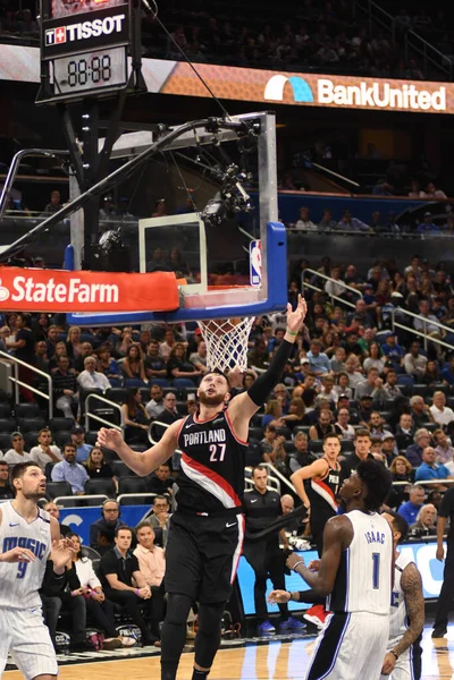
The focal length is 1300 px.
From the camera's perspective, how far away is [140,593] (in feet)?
42.1

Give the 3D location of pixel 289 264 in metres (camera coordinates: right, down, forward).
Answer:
(1.21, -1.45, 25.05)

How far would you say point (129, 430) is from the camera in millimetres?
16594

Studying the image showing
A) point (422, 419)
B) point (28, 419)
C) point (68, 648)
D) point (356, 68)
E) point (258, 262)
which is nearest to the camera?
point (258, 262)

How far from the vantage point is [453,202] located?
95.7 feet

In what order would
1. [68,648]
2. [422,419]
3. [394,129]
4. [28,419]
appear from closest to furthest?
[68,648]
[28,419]
[422,419]
[394,129]

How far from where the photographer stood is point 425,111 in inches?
1075

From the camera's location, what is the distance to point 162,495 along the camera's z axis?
46.3ft

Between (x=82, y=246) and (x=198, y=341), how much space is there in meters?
9.47

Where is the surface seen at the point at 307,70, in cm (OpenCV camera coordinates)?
(165, -556, 2684)

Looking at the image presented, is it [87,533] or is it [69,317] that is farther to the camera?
[87,533]

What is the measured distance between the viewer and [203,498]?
771 cm

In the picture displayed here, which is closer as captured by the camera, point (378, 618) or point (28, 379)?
point (378, 618)

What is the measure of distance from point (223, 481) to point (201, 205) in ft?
9.91

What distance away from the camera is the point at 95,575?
13.0m

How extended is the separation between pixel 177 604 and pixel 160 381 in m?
10.6

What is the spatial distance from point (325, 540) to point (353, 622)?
1.43 feet

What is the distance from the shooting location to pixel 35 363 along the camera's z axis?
17594mm

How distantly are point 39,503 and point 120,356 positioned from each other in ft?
22.2

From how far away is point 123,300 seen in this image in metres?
9.16

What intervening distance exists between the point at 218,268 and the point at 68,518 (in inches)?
197

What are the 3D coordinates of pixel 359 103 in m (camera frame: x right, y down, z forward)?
(2.70, -4.84, 26.61)

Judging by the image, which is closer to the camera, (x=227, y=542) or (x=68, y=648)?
(x=227, y=542)
